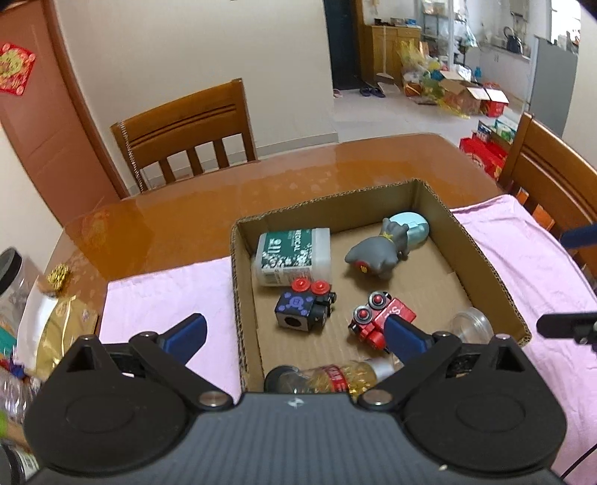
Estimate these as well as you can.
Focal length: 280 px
How far away does point (381, 160) sit from the point where this was shot?
A. 85.6 cm
B. 250.9 cm
C. 50.0 cm
D. 146.5 cm
Answer: C
Is it the case that point (464, 203) lies farther from the camera than point (329, 331)?
A. Yes
B. No
Answer: A
Please estimate how far point (505, 296) lies from point (381, 160).
A. 123.7 cm
B. 226.5 cm
C. 36.9 cm
D. 67.6 cm
Answer: C
